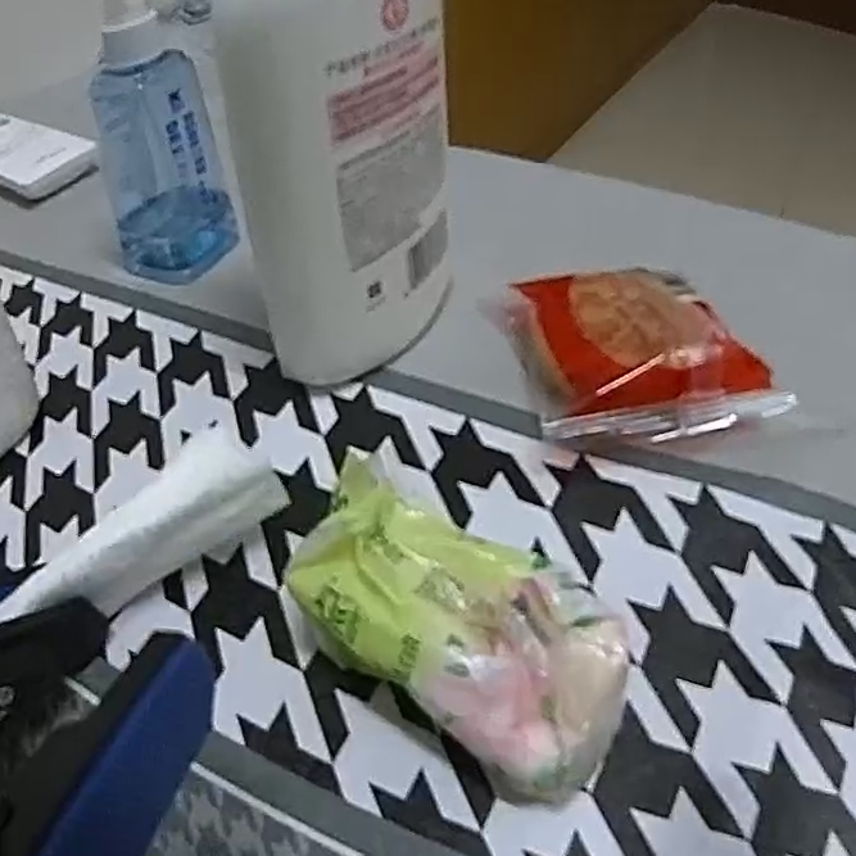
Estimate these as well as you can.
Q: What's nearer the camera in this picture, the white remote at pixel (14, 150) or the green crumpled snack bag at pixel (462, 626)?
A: The green crumpled snack bag.
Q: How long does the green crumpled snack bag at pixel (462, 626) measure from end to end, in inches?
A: 3in.
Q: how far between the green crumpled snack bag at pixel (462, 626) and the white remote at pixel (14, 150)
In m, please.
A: 0.41m.
